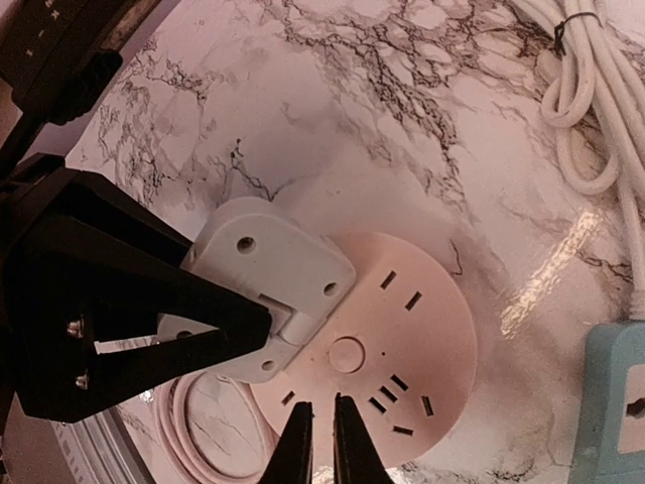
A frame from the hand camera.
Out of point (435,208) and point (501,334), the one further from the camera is point (435,208).
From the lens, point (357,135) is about 0.181 metres away.
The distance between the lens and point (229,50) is 0.249 metres.
